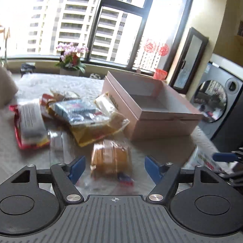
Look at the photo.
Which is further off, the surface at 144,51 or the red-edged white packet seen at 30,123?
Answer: I'd go with the surface at 144,51.
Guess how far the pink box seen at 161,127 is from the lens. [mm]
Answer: It's roughly 279 mm from the lens.
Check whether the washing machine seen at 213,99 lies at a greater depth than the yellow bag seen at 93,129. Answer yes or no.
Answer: Yes.
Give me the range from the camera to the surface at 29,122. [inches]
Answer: Maybe 7.5 in.
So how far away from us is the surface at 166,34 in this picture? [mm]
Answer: 1973 mm from the camera.
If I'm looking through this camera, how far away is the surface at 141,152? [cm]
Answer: Its depth is about 24.3 cm.
